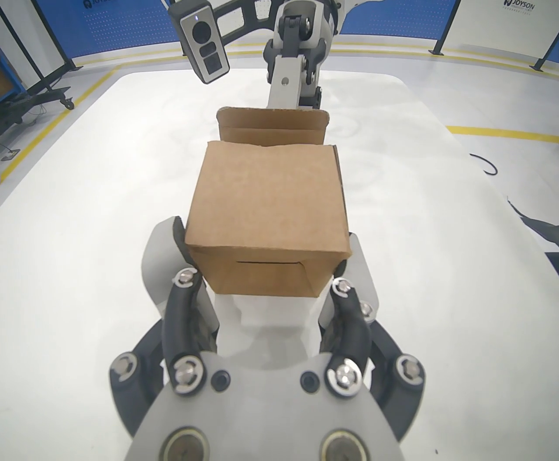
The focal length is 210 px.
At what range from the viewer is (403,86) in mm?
394

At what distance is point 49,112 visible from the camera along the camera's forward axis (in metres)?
1.721

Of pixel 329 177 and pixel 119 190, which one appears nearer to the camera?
pixel 329 177

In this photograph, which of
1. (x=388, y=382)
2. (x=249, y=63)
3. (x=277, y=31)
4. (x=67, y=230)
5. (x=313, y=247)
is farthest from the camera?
(x=249, y=63)

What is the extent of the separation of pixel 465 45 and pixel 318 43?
12.385 feet

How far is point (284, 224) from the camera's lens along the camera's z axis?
0.330 feet

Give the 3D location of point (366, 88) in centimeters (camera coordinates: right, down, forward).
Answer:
(18.8, -27.5, 38.2)

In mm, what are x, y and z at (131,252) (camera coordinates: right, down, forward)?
(-122, 16, 185)

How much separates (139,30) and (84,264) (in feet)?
10.786

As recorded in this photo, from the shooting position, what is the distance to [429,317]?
0.501ft

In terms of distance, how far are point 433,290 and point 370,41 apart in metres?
3.302

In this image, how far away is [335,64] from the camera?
2.073 meters

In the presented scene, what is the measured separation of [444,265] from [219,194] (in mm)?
200

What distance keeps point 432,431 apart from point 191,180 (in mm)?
288

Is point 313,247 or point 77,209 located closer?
point 313,247

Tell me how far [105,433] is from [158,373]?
92 millimetres

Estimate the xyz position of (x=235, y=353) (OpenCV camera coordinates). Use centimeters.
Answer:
(-2.2, 8.1, 13.9)

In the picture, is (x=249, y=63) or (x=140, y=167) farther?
(x=249, y=63)

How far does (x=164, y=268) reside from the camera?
0.090 meters

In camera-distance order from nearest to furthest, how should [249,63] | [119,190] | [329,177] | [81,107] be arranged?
[329,177] < [119,190] < [81,107] < [249,63]

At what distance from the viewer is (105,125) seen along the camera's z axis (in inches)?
12.16

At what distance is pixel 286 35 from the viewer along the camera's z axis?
14.7cm

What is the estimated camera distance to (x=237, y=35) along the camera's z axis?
21.1 cm
